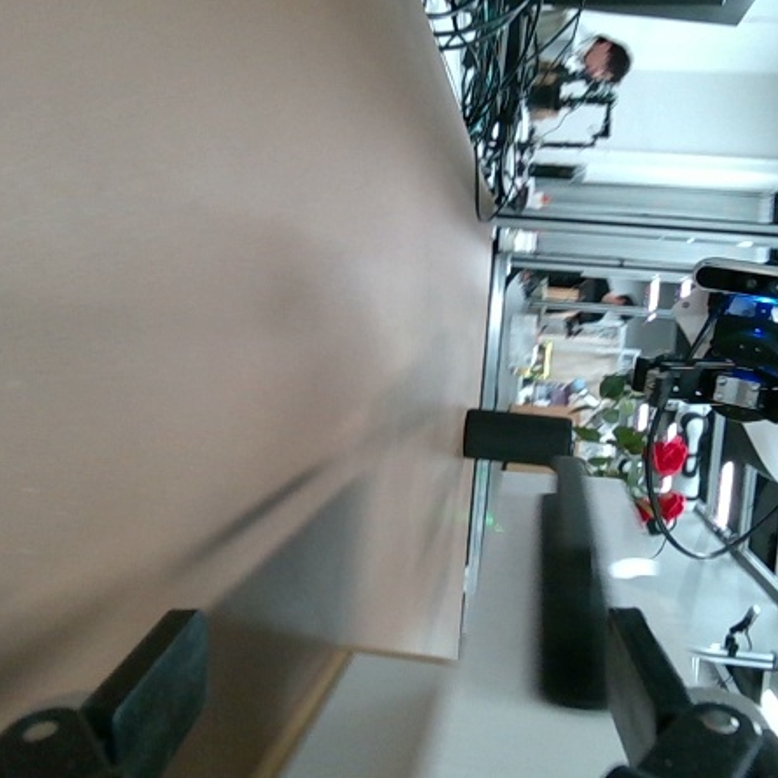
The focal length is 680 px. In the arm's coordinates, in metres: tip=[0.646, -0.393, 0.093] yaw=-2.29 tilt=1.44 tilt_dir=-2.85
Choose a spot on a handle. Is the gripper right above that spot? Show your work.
Handle: pixel (572, 604)
Where the gripper would land: (45, 576)
Offset right in the image ≈ 0.084 m
Offset up in the image ≈ -0.106 m
Image right, in the arm's axes = (cos(yaw), sin(yaw)) = (cos(-2.29), sin(-2.29)) = (-0.659, -0.752)
Image up, in the arm's axes = (-sin(yaw), cos(yaw)) = (0.752, -0.659)
Move = offset right · image right + offset up · image up = 0.084 · (-0.659, -0.752) + (-0.106) · (0.752, -0.659) = (-0.135, 0.007) m
New position = tip + move = (0.646, -0.393) + (-0.135, 0.007) = (0.511, -0.386) m
Distance to move = √((-0.135)² + 0.007²) = 0.135 m
Lined up (within 0.02 m)? 0.135 ≥ 0.02, so no
